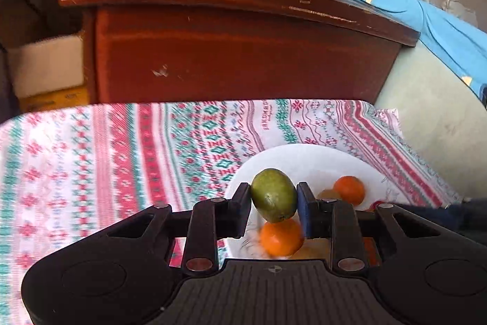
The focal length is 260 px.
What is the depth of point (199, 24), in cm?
21.5
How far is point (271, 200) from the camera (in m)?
0.14
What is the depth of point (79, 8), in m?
0.15
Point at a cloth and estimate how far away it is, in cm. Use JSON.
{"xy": [77, 171], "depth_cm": 18.4}
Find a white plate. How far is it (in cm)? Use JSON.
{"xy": [314, 164], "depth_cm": 28.0}
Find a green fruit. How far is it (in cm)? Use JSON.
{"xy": [272, 190], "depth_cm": 14.4}
